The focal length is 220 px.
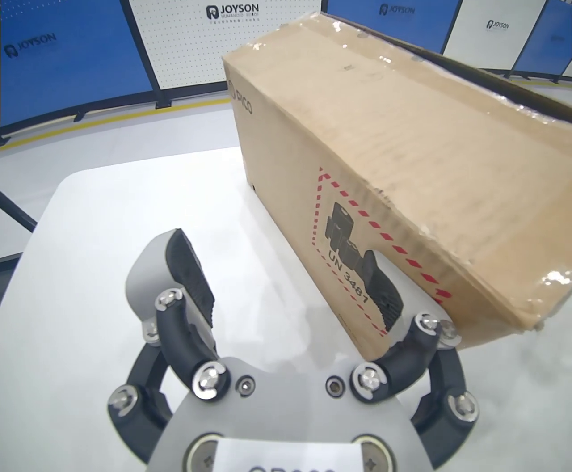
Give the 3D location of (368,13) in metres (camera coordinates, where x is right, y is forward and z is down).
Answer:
(0.691, 1.772, -2.018)

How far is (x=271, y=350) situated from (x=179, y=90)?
93.89 inches

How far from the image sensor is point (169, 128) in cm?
164.7

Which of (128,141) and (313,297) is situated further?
(128,141)

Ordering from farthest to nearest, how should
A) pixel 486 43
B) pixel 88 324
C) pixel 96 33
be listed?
pixel 486 43 → pixel 96 33 → pixel 88 324

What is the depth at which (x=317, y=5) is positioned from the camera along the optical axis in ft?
5.41

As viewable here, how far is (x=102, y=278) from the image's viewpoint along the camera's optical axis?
24.5 centimetres

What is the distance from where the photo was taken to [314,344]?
20.6 centimetres

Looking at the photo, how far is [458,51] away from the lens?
2.17 meters

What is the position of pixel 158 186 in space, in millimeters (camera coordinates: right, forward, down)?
(-214, 337, -82)

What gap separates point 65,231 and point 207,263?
224 mm

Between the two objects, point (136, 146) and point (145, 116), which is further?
point (145, 116)

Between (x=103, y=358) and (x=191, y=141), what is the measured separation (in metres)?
1.67

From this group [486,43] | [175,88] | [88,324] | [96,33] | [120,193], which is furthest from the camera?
[486,43]

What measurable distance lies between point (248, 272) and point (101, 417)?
184 millimetres

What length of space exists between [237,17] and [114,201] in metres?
2.09

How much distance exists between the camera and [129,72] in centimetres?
161.0

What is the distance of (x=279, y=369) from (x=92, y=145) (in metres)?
2.15

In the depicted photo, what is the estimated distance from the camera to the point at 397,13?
1.80 metres

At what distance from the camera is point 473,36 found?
6.716 ft

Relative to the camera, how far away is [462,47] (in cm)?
213.3

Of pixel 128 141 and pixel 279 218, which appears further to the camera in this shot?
pixel 128 141

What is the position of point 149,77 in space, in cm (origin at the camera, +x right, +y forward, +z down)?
(-119.1, 168.2, -133.3)
